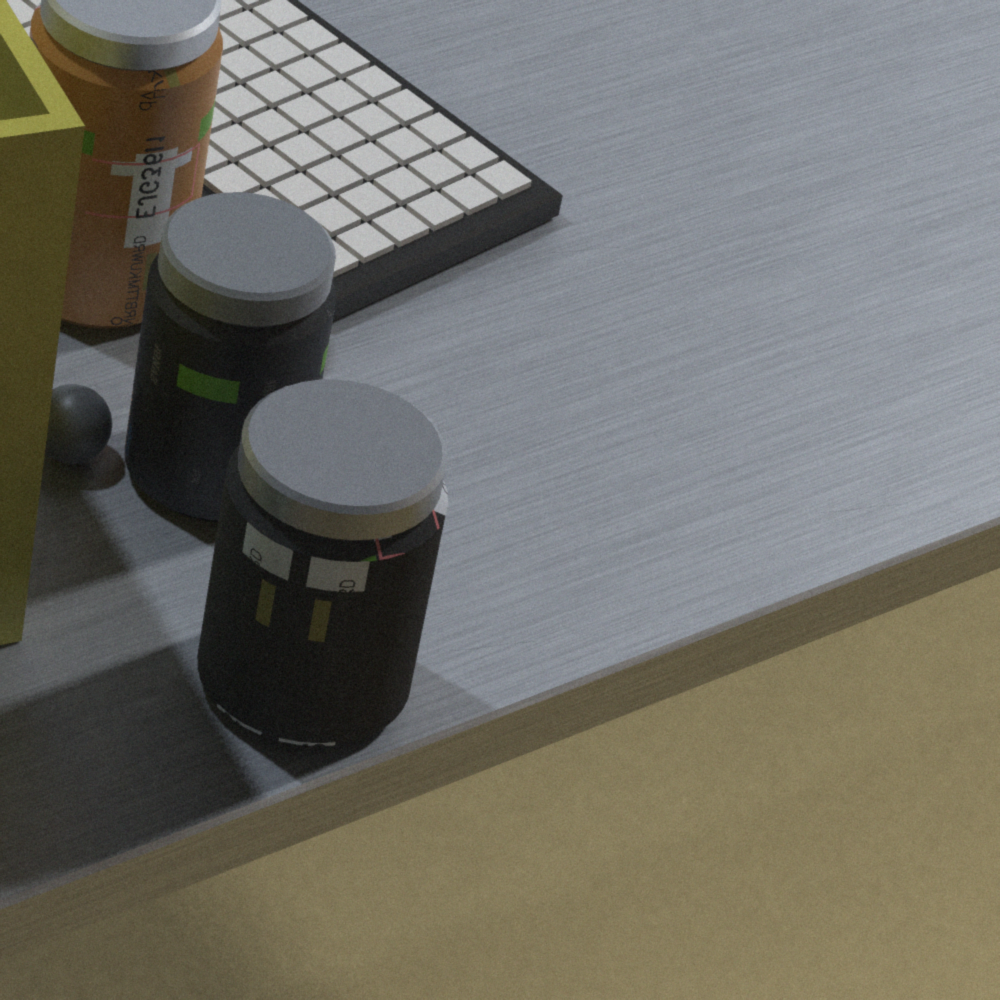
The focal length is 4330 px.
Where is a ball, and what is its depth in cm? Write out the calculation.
Position in the image: (77, 424)
Endpoints: (75, 463), (85, 386)
Size in pixels = √((85 − 75)² + (463 − 386)²) = 78 px
Actual size ≈ 2.8 cm
Depth = focal length × actual size ÷ size in pixels = 4330 × 2.8 ÷ 78 = 155.4 cm
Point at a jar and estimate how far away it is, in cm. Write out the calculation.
Position in the image: (223, 338)
Endpoints: (203, 519), (257, 194)
Size in pixels = √((257 − 203)² + (519 − 194)²) = 329 px
Actual size ≈ 11.8 cm
Depth = focal length × actual size ÷ size in pixels = 4330 × 11.8 ÷ 329 = 155.3 cm
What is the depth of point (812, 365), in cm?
168.7
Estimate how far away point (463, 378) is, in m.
1.646
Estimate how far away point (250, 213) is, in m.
1.525
